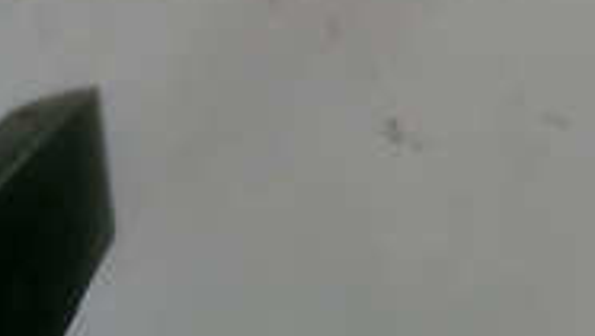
(1) What distance separates point (39, 78) from point (532, 158) (cm)? Format: JSON
Solution: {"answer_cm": 18.1}
(2) Please give distance of point (251, 315) from point (295, 203). Give it in cm. Format: JSON
Solution: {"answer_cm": 4.7}
(3) I'd like the distance from the camera to point (251, 315). Give it in cm. Format: JSON
Solution: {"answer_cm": 26.9}
(4) What distance is point (334, 232) from the camera at (cm)? Format: JSON
Solution: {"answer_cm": 26.1}
(5) Find the depth of point (532, 158). Give it in cm. Format: JSON
Solution: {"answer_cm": 25.4}
(6) How much distance separates the camera from point (295, 203) (cm)? Format: JSON
Solution: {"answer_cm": 25.8}
